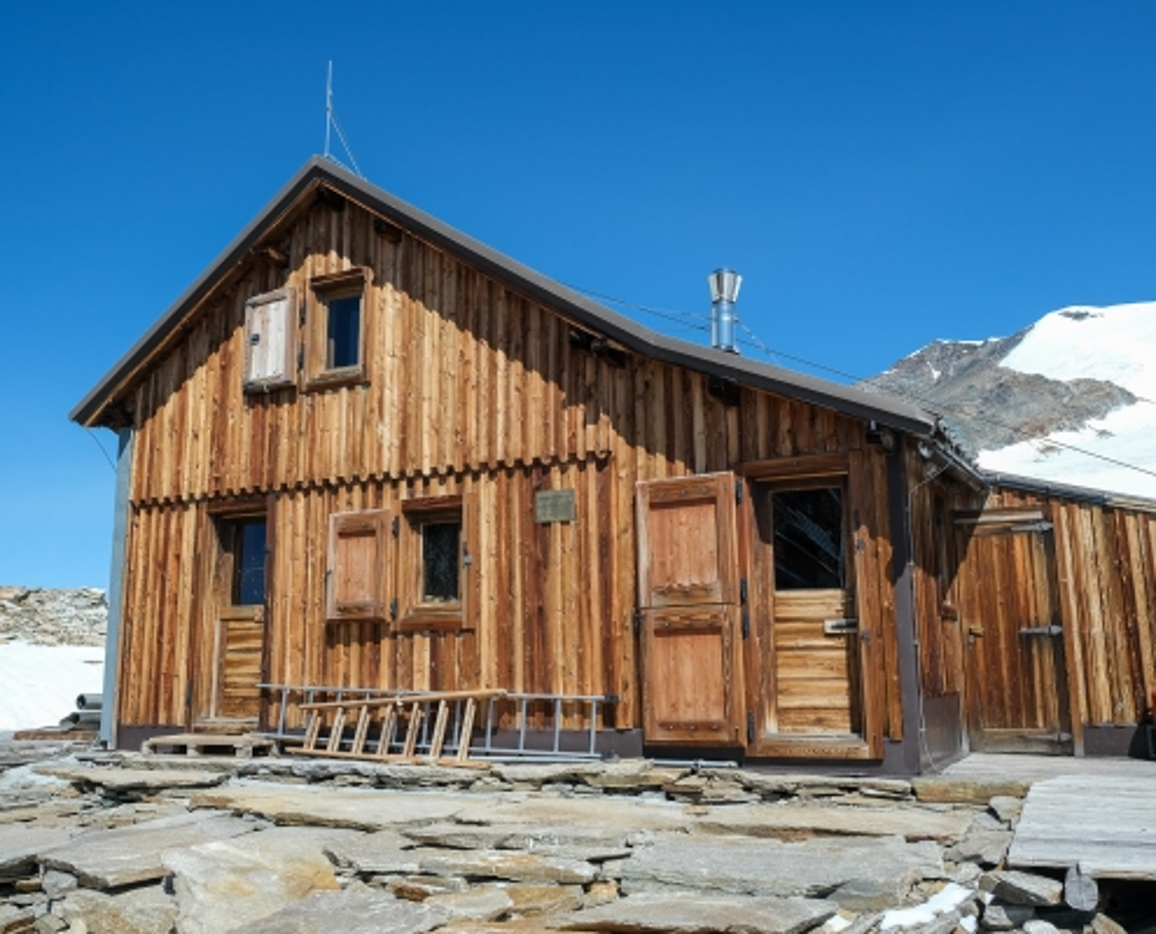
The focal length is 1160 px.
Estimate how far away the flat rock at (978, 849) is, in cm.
650.8
